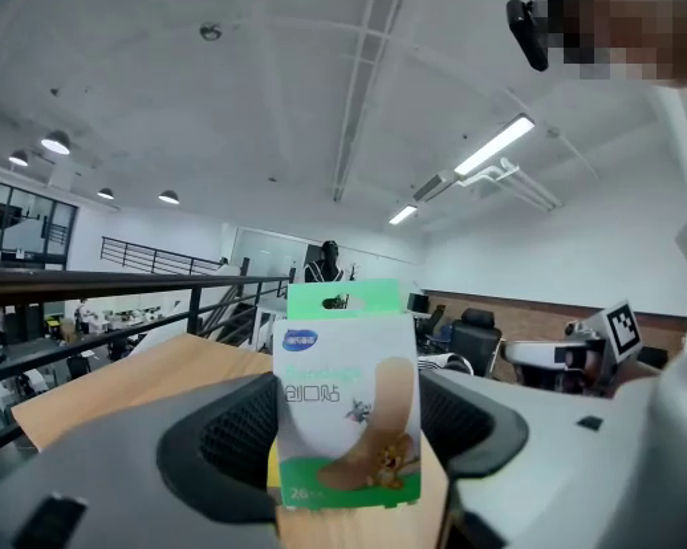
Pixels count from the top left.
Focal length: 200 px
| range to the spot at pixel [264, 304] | 221.4 centimeters. |
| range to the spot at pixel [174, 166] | 419.6 centimeters. |
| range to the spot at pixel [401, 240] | 580.1 centimeters. |
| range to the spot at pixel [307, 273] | 187.9 centimeters. |
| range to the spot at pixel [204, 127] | 288.0 centimeters. |
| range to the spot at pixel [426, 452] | 40.7 centimeters. |
